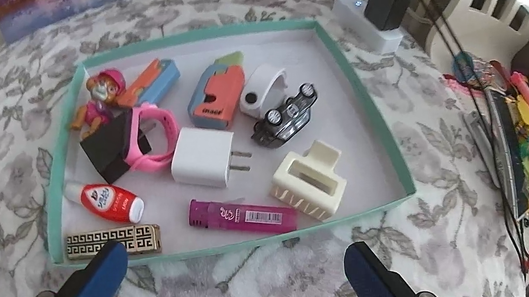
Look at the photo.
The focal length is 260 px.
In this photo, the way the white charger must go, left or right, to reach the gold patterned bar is left.
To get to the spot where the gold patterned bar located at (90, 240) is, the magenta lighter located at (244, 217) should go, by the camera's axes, 0.12 metres left, 0.02 metres down and 0.01 metres back.
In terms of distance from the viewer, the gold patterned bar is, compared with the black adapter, closer.
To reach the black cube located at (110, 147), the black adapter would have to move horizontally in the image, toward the left.
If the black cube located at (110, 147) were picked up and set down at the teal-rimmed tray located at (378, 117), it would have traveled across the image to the right.
